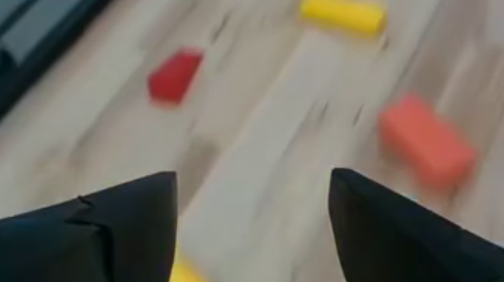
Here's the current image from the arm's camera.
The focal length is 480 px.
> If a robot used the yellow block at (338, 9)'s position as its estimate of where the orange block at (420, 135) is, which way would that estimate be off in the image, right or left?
left
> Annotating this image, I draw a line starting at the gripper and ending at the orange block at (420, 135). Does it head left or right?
right
